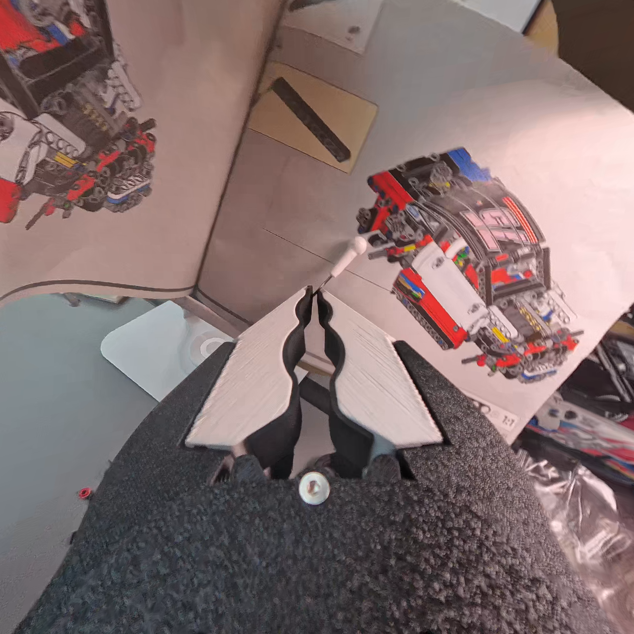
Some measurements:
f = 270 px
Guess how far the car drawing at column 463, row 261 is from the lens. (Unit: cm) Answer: 15.3 cm
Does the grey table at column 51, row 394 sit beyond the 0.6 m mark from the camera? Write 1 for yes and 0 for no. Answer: 0
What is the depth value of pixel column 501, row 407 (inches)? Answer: 7.2 in
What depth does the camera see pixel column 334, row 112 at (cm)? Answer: 13.7 cm
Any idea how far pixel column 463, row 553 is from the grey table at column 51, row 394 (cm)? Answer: 37.6 cm
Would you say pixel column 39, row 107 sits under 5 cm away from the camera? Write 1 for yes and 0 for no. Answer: 0
